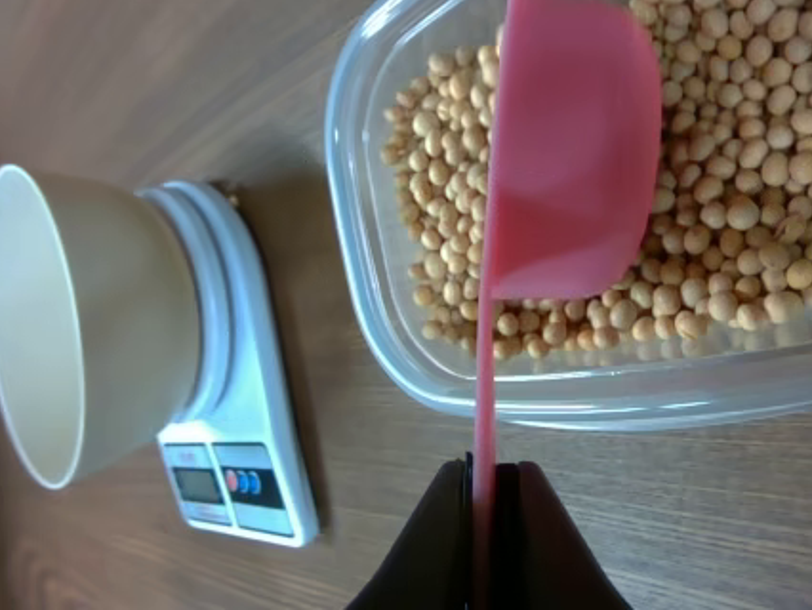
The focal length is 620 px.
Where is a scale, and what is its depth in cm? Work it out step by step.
Position in the image: (229, 447)
Edge pixels: (173, 181), (250, 537)
Size in pixels = sqrt((250 - 173)^2 + (537 - 181)^2) = 364 px
Real size: about 21.3 cm
Depth = focal length * real size / size in pixels = 620 * 21.3 / 364 = 36.3 cm
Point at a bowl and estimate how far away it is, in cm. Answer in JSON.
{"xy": [734, 378], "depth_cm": 11.9}
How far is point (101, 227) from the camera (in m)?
0.285
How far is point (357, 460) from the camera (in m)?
0.313
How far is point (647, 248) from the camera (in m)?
0.157
